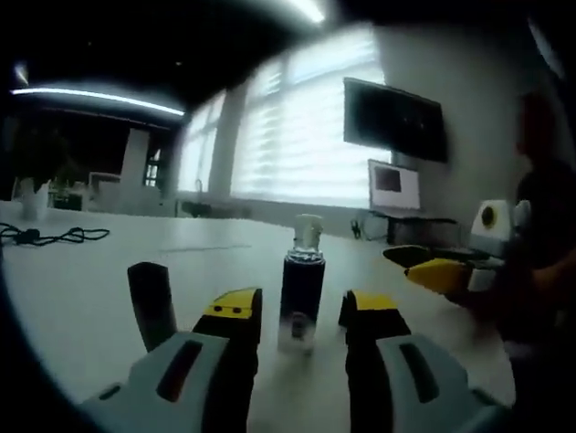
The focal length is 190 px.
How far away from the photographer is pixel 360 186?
3.893ft

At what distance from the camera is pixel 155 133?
3371 mm

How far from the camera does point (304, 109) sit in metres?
1.47

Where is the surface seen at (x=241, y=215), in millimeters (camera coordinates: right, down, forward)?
(-491, -13, 2005)

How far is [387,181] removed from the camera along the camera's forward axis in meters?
0.88

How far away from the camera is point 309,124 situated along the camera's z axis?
1.44m

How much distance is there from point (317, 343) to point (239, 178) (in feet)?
6.64

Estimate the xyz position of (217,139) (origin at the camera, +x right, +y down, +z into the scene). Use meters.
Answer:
(-0.987, -1.062, 2.422)

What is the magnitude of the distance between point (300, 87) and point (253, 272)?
1.72 metres

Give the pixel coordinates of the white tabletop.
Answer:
(78, 289)

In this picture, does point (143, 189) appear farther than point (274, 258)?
Yes

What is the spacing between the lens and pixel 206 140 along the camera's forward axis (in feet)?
8.69

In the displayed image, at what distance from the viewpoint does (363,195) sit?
1171mm

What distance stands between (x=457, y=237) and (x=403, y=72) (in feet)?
3.72

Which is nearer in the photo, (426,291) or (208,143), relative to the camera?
(426,291)

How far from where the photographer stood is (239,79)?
2.17m

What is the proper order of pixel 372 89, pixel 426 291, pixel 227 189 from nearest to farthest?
1. pixel 426 291
2. pixel 372 89
3. pixel 227 189

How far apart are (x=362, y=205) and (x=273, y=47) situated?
7.328ft
